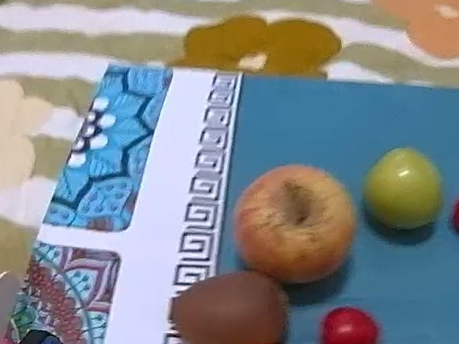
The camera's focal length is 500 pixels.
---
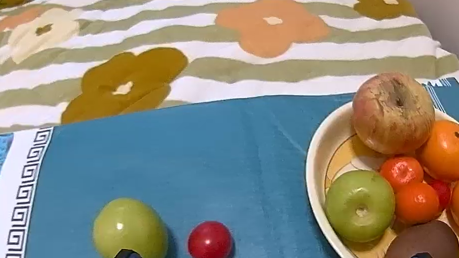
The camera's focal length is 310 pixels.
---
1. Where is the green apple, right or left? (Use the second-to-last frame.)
right
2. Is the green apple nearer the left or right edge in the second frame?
right
